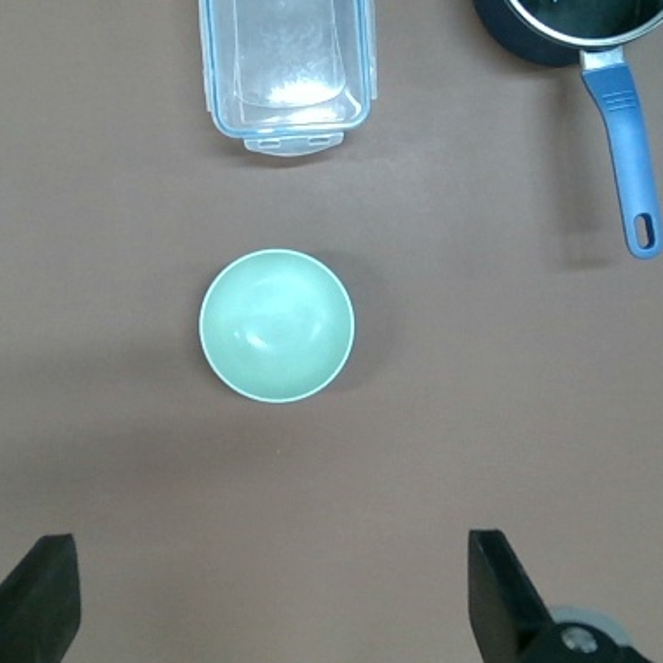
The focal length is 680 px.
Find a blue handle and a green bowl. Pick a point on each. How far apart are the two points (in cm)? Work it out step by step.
Blue handle: at (611, 82), depth ≈ 55.5 cm
Green bowl: at (276, 309), depth ≈ 63.2 cm
Gap across the image ≈ 33.9 cm
Depth gap = 63.2 - 55.5 = 7.7 cm
Distance = √(gap across the image² + depth gap²) = √(33.9² + 7.7²) = 34.8 cm
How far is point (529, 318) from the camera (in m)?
0.642
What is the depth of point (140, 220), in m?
0.627
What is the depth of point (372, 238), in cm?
63.3
